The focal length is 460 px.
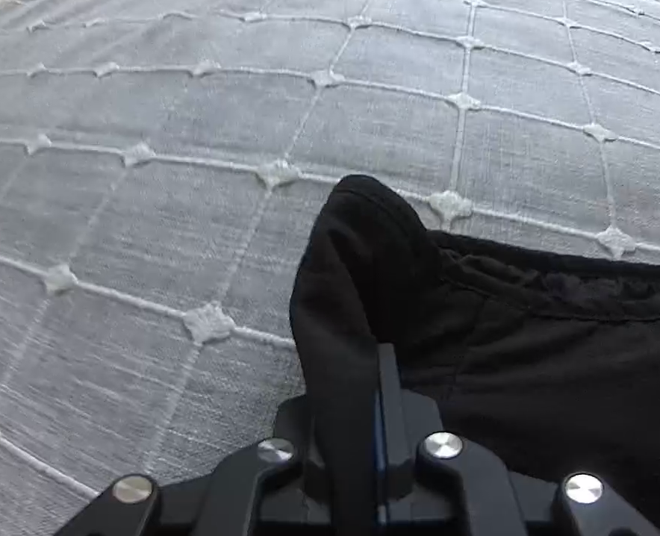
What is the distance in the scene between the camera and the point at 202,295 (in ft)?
0.507

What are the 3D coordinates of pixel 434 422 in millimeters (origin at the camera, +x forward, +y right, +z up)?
(91, 21, -32)

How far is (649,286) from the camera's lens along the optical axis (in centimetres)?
14.3

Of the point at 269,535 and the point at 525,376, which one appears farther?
the point at 525,376

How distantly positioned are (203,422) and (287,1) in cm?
26.8

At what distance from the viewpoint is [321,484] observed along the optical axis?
79 mm

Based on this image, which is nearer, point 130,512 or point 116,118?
point 130,512

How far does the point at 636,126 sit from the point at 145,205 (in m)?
0.242

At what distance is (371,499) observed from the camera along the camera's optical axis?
0.083 meters

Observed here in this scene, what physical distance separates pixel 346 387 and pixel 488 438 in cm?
5.0

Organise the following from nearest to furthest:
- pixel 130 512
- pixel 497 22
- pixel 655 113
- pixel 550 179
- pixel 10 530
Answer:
pixel 130 512
pixel 10 530
pixel 550 179
pixel 655 113
pixel 497 22

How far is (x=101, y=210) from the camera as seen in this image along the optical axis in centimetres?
17.8

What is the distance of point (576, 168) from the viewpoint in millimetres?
178

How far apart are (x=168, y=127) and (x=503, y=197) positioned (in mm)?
154

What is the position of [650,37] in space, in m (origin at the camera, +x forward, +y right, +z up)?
(0.256, 0.243, 0.173)

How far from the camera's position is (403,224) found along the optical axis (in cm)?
14.6

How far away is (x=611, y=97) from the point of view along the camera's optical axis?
20.9 cm

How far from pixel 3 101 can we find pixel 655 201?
0.378 m

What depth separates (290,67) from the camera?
226mm

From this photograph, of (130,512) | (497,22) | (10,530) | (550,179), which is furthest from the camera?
(497,22)

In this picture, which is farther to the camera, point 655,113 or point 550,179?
point 655,113

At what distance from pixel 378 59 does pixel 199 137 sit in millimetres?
103

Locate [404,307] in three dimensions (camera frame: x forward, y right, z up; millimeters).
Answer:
(141, 23, -12)
